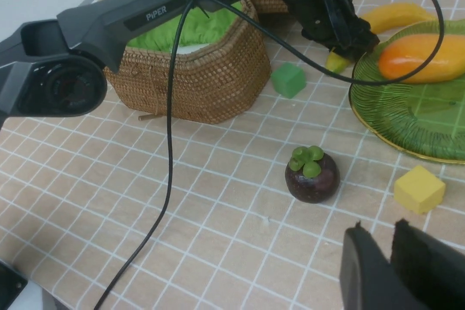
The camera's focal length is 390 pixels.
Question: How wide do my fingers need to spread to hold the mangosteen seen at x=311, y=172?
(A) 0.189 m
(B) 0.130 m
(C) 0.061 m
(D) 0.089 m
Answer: (C)

